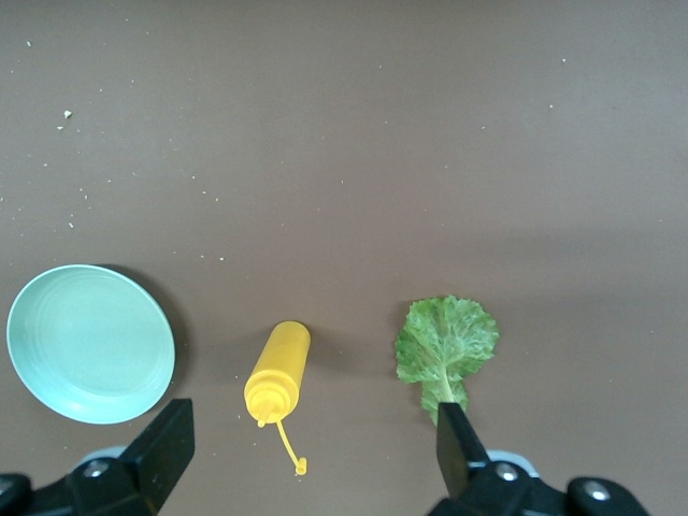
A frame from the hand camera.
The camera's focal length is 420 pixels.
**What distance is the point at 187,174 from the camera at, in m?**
0.463 m

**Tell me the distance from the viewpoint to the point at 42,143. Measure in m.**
0.461 m

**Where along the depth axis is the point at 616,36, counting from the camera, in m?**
0.420 m

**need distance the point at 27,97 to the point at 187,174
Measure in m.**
0.192 m

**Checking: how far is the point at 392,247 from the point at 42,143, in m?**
0.410 m

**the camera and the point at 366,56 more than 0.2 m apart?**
Yes

